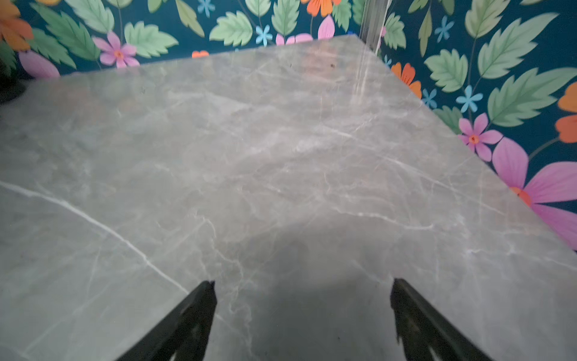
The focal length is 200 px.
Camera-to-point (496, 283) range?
14.5 cm
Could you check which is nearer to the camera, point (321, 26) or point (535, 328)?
point (535, 328)
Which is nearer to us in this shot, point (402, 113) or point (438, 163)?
point (438, 163)
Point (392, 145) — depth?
22.5 cm
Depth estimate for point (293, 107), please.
26.4 cm
